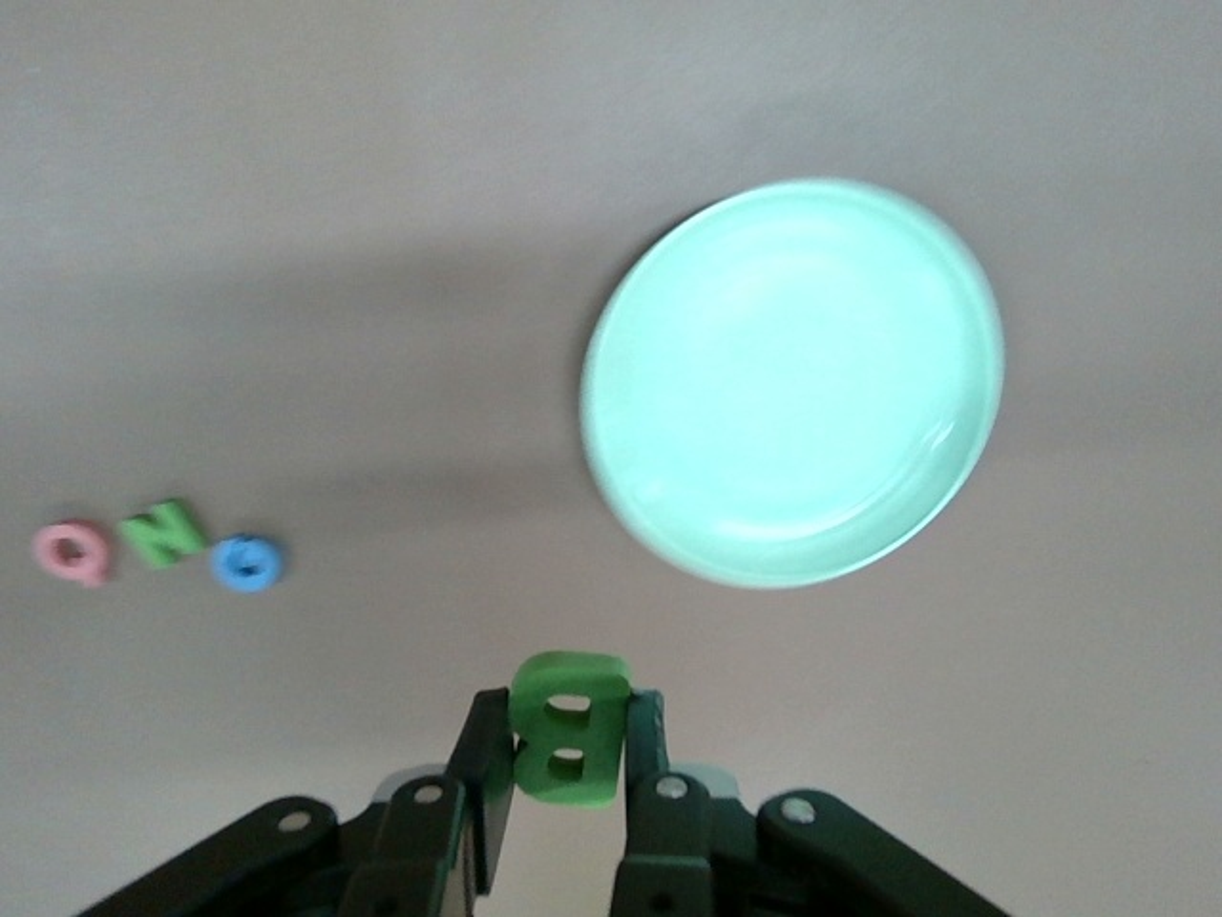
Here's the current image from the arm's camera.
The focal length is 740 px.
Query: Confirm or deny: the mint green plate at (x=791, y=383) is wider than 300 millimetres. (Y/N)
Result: N
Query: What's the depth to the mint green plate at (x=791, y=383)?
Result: I'd say 372 millimetres.
